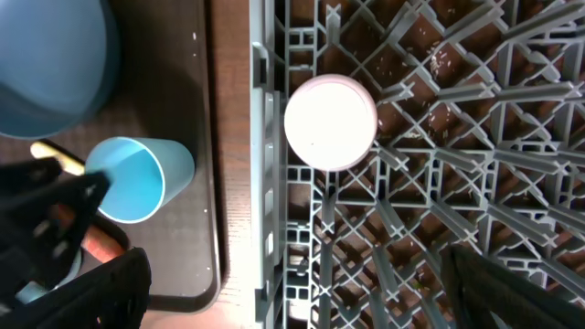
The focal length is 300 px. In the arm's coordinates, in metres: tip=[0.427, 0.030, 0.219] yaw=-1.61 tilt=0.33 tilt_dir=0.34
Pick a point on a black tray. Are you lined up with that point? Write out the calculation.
Black tray: at (157, 109)
Going straight down, the gripper lands at: (317, 172)
Gap right in the image ≈ -0.178 m
Gap up in the image ≈ 0.065 m
Image right, in the arm's axes = (cos(yaw), sin(yaw)) = (cos(-1.61), sin(-1.61)) = (-0.039, -0.999)
Image up, in the arm's axes = (-sin(yaw), cos(yaw)) = (0.999, -0.039)
Move = gap right · image right + gap up · image up = -0.178 · (-0.039, -0.999) + 0.065 · (0.999, -0.039) = (0.072, 0.175) m
New position = tip + move = (0.427, 0.030) + (0.072, 0.175) = (0.499, 0.205) m
Length of the move = √(0.072² + 0.175²) = 0.189 m
Lined up (within 0.02 m)? 0.189 ≥ 0.02, so no
